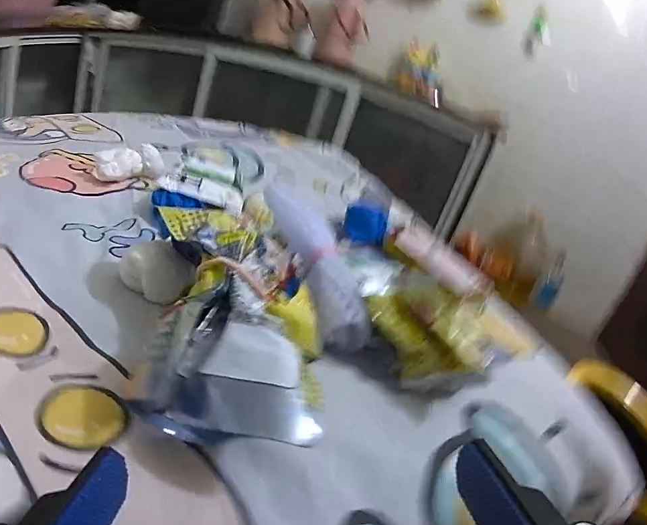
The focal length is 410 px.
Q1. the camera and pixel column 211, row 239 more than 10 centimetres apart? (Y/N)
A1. Y.

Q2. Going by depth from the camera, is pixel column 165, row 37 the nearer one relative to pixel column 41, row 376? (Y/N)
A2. N.

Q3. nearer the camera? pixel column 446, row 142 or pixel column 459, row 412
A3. Pixel column 459, row 412.

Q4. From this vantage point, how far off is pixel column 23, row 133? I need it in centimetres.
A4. Approximately 48.9 centimetres.

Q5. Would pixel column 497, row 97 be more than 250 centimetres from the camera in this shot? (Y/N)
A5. N.

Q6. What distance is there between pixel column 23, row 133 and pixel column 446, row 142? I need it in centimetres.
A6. Approximately 128.4 centimetres.

